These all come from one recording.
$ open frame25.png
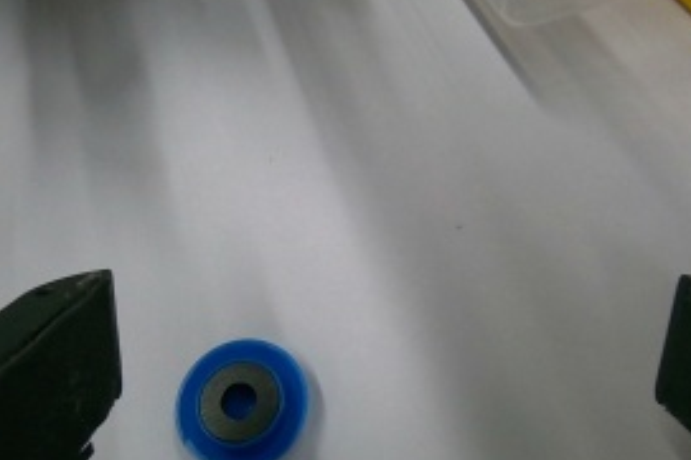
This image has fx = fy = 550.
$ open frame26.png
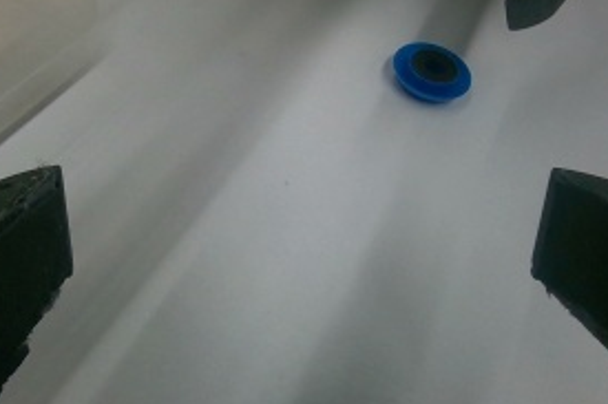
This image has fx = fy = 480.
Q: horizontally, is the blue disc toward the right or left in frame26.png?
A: right
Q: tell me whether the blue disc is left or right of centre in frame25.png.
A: left
